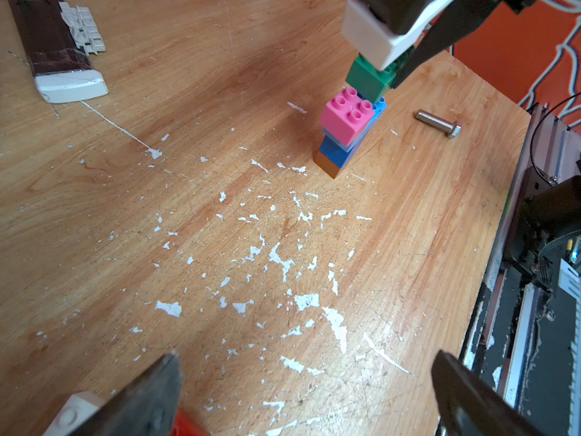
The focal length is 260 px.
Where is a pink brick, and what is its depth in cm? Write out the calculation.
Pixel: (348, 111)
Edges: (330, 100), (363, 129)
Size in pixels = sqrt((363 - 330)^2 + (129 - 100)^2) = 44 px
Actual size ≈ 3.4 cm
Distance = focal length * actual size / size in pixels = 260 * 3.4 / 44 = 20.1 cm
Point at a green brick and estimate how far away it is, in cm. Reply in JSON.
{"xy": [371, 81], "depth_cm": 19.9}
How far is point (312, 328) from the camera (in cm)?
22.1
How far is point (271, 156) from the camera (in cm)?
28.6
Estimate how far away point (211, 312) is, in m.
0.206
